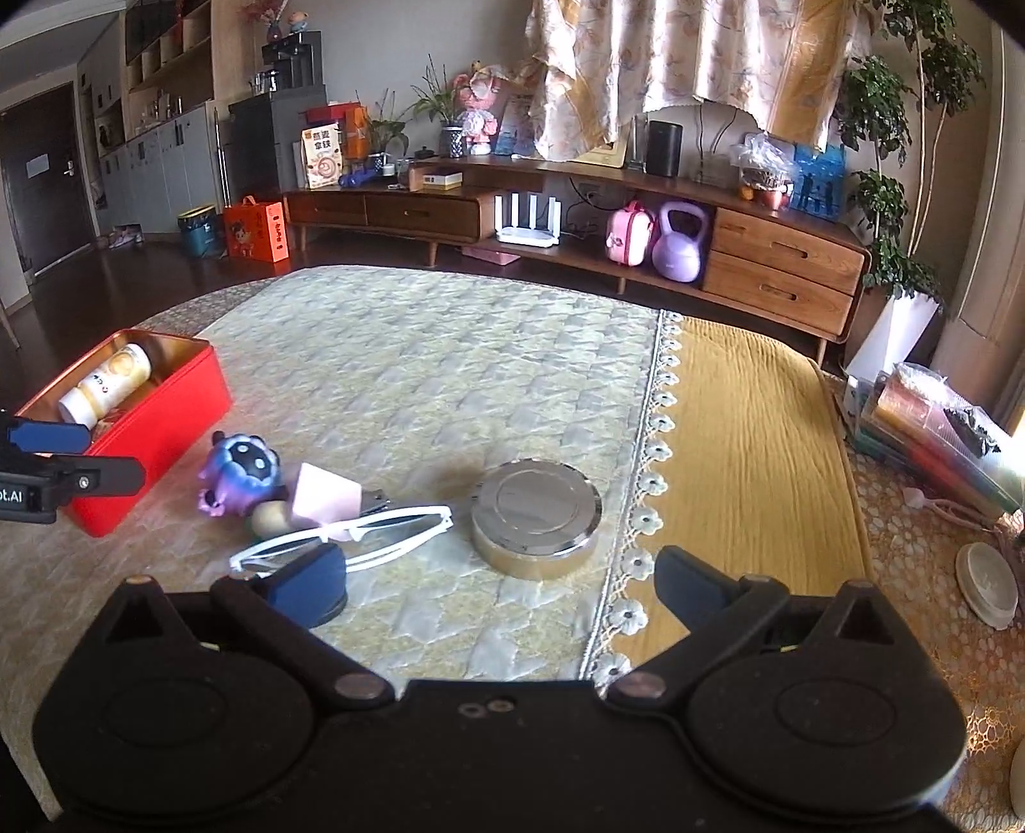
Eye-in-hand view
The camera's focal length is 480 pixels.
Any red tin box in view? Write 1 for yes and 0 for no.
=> 1
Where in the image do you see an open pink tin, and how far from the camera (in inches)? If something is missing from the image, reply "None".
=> None
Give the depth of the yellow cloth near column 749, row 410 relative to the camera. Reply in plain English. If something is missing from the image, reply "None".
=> That's 15.0 inches.
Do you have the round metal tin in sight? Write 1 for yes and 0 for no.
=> 1
